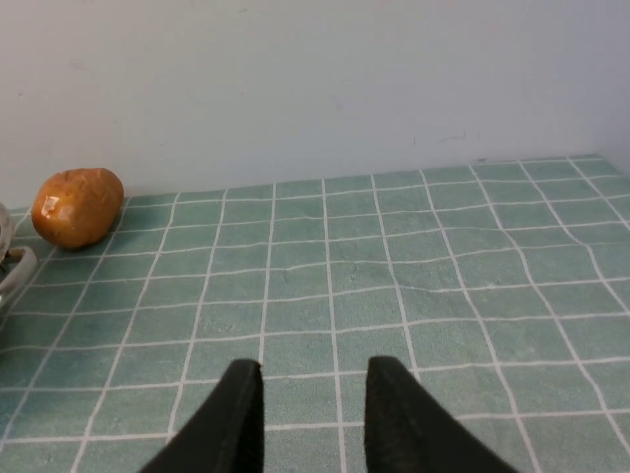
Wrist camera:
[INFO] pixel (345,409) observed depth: 33.0 cm
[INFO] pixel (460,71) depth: 53.5 cm
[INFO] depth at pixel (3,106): 54.1 cm
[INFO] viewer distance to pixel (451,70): 53.4 cm
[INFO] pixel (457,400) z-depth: 32.8 cm
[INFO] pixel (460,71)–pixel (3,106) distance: 41.4 cm
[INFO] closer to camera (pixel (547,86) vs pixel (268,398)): pixel (268,398)
